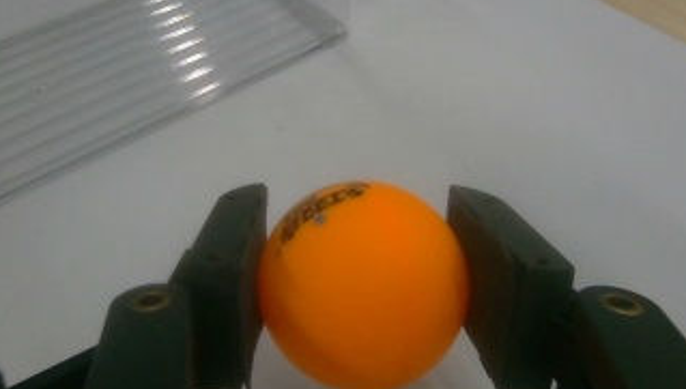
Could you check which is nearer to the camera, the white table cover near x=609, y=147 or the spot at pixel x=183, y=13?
The white table cover near x=609, y=147

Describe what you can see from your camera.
My two dark gripper fingers are on either side of an orange ball with dark printing near its top. Beyond them is a plain white surface, with a clear, ridged plastic item at the upper left. A bit of something tan or wood-coloured shows in the top right corner.

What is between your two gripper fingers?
An orange ball.

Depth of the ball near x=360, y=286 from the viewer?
7.0 cm

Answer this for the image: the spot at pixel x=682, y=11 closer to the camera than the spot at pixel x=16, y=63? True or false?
False

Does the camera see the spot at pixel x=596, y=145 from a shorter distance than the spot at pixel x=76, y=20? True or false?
True

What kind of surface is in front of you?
A plain, smooth white surface.

